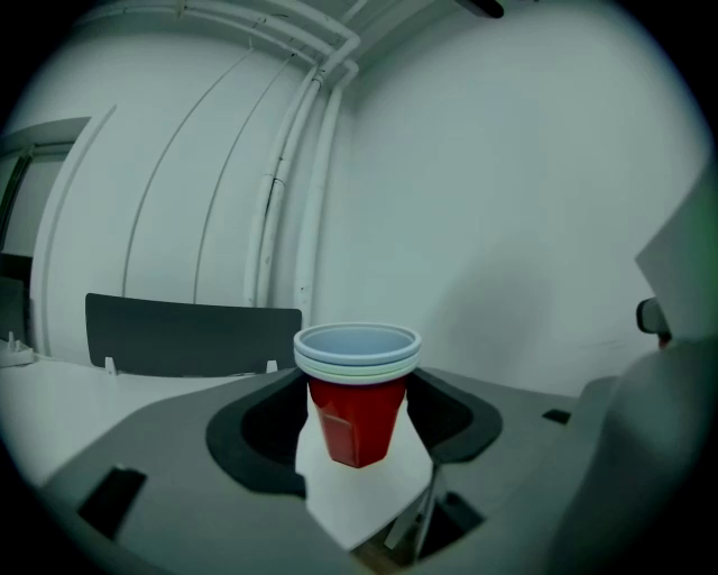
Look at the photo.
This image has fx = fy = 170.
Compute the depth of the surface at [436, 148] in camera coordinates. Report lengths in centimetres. I'd estimate 55.4 cm.
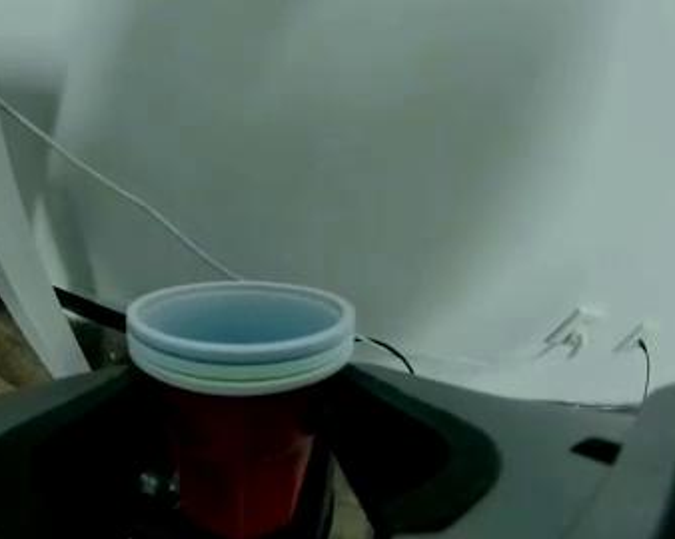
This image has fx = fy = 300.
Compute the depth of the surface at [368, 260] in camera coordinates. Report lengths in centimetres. I'd estimate 43.6 cm.
